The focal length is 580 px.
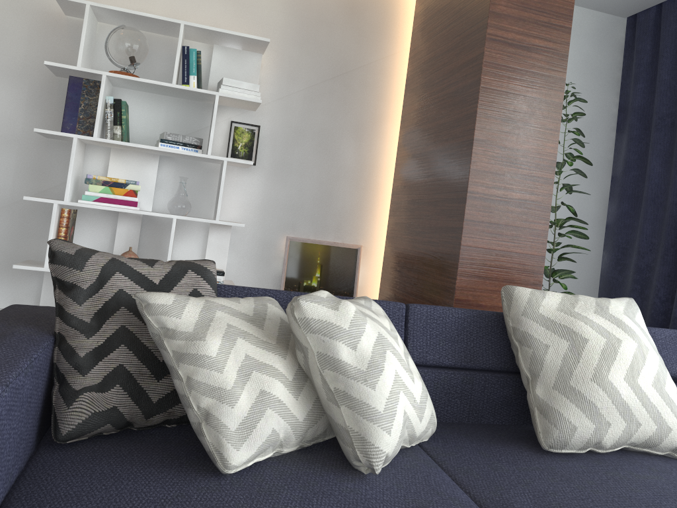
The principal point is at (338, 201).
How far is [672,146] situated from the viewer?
12.1 feet

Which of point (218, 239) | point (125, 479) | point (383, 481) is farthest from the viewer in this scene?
point (218, 239)

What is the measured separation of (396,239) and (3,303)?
2.27 metres

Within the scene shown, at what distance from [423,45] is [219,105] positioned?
1298 mm

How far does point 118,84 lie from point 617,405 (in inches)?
117

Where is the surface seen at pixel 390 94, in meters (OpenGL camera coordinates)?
(0.34, 0.71, -3.88)

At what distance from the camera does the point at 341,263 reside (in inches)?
148

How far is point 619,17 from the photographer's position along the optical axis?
4193 millimetres

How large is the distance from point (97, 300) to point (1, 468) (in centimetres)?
38

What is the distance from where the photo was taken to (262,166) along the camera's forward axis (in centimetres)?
366

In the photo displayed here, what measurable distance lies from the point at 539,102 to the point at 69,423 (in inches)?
96.3

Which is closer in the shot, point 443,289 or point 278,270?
point 443,289

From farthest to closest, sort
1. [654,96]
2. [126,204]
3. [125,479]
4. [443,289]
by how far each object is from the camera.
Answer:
[654,96] → [126,204] → [443,289] → [125,479]

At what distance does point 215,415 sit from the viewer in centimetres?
108

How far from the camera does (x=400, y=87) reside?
3894 millimetres

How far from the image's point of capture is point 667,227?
3.59m

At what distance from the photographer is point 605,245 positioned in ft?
13.5

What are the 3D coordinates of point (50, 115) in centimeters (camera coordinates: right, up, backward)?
(-165, 50, -335)

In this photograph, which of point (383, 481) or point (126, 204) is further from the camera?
point (126, 204)

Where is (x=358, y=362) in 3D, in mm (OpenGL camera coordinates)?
(41, -341, -1236)

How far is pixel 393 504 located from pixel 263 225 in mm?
2691

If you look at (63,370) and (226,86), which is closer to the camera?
(63,370)

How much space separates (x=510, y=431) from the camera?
1580 mm
